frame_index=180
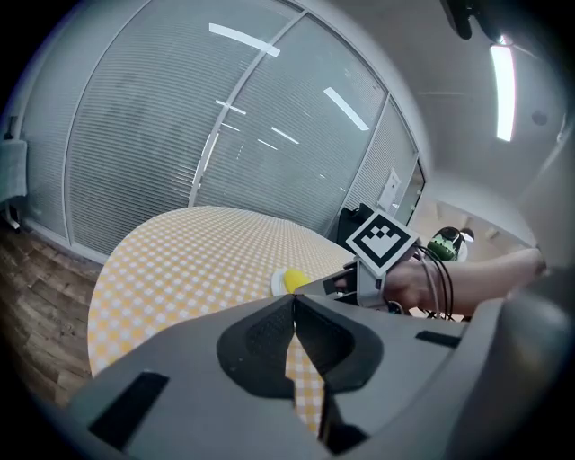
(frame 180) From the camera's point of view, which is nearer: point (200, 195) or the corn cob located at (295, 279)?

The corn cob located at (295, 279)

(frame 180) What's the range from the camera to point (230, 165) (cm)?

70.2 cm

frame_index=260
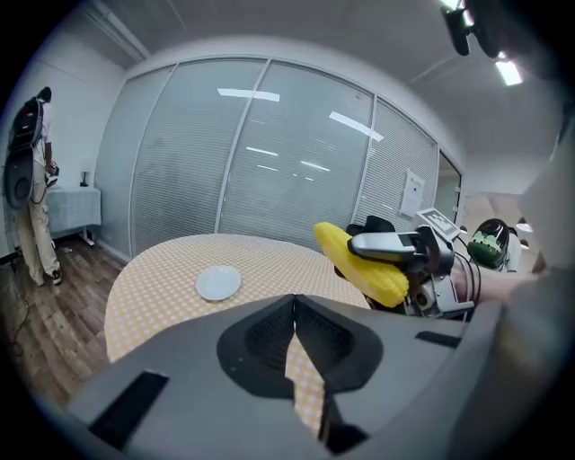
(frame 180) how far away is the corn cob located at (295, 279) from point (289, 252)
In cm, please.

20.2 cm

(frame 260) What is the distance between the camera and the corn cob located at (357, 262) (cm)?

15.2 cm

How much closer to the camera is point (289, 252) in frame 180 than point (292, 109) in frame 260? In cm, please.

44.0 cm

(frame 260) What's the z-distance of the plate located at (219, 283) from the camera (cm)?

35.2 cm

